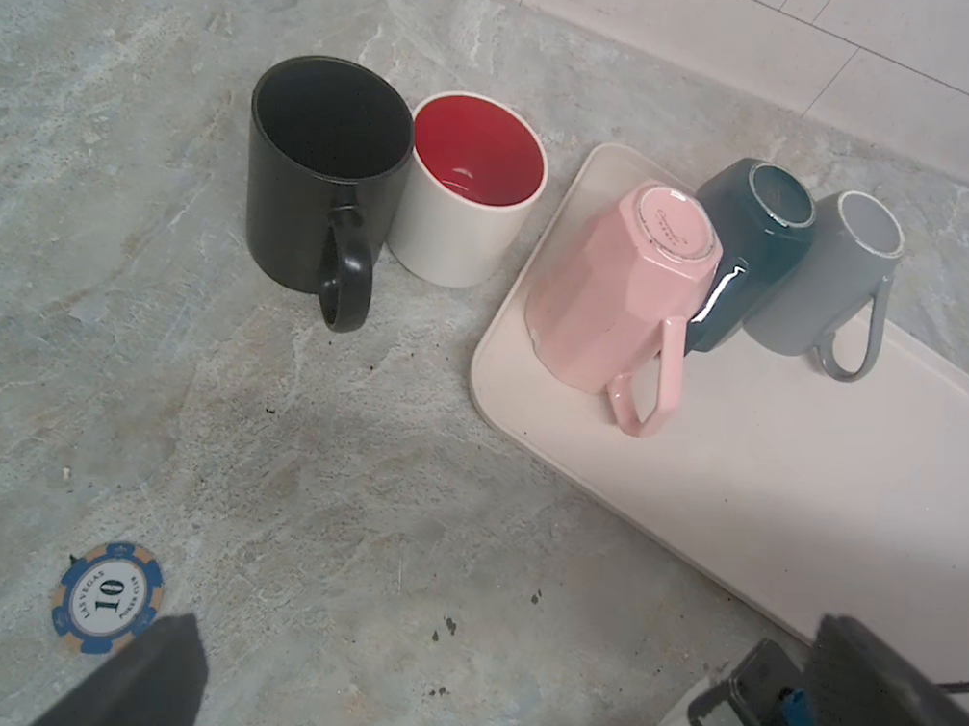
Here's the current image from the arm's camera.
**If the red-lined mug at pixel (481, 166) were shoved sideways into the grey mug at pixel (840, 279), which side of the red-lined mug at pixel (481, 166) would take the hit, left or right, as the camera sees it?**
right

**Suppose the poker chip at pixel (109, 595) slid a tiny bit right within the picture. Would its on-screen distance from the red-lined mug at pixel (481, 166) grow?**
no

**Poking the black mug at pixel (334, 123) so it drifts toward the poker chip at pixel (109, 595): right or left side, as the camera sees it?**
right

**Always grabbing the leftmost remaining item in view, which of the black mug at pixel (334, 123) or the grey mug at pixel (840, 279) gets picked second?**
the grey mug

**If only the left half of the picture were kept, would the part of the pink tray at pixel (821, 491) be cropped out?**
yes

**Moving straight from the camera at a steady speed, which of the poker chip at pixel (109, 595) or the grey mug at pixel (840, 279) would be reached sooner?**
the poker chip

